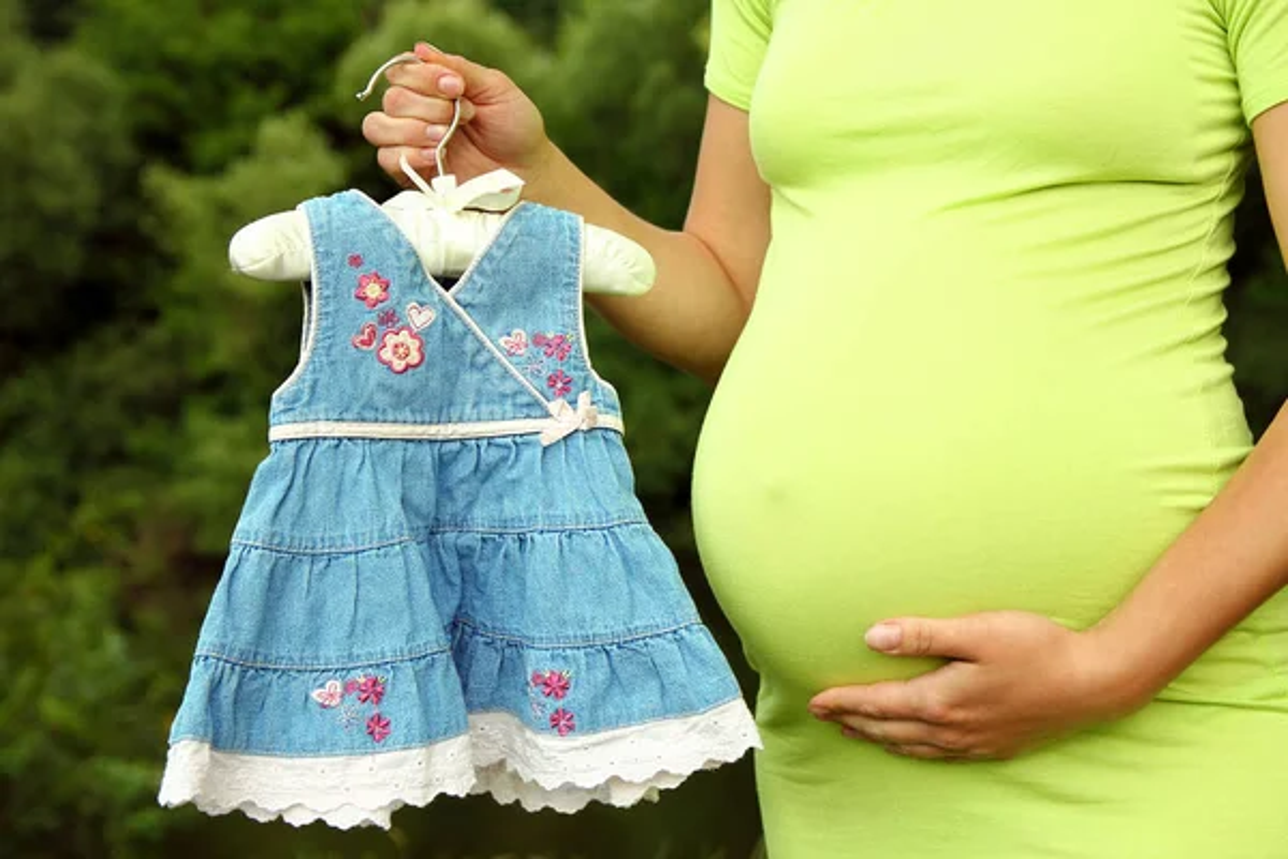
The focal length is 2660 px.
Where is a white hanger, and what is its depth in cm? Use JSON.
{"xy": [438, 226], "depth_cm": 162.0}
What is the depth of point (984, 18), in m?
1.585
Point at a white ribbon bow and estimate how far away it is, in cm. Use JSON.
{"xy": [471, 192], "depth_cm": 162.9}
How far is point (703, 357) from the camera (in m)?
1.841
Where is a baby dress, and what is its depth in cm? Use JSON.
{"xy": [447, 557], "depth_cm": 163.1}
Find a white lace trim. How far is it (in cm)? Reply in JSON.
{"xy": [460, 772], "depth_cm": 156.2}
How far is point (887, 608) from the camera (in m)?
1.580
